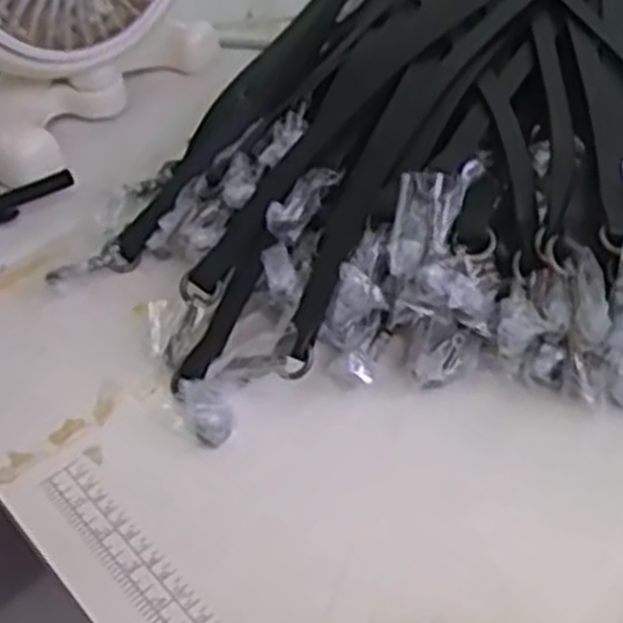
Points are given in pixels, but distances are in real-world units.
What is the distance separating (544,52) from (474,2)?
0.07m

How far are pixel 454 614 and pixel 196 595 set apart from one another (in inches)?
4.59

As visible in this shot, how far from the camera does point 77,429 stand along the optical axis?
49.1cm

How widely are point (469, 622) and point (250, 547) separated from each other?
0.11m

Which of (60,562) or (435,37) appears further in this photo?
(435,37)

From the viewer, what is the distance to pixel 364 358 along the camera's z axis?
0.47 m

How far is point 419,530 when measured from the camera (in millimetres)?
415

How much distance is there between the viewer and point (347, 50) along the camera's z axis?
23.71 inches

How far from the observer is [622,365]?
1.418 feet

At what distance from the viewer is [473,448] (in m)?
0.44

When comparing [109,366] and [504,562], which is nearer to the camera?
[504,562]

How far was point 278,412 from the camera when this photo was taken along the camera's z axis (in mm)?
469

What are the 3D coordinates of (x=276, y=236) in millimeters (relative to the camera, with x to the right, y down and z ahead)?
(-18, -41, 501)

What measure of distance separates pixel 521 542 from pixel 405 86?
27.6 cm

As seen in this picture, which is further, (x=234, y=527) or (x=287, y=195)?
(x=287, y=195)

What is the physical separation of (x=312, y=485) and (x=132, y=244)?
21.7cm

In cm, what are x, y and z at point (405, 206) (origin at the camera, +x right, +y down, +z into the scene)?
(4.9, -5.3, 45.7)

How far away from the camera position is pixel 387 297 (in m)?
0.47

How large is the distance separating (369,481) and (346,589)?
5.8 centimetres

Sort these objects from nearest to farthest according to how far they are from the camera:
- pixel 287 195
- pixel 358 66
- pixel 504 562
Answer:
pixel 504 562 < pixel 287 195 < pixel 358 66

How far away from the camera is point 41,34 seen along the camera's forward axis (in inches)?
26.15

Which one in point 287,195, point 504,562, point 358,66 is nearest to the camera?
point 504,562

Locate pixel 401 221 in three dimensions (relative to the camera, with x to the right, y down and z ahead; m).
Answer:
(0.046, -0.045, 0.457)
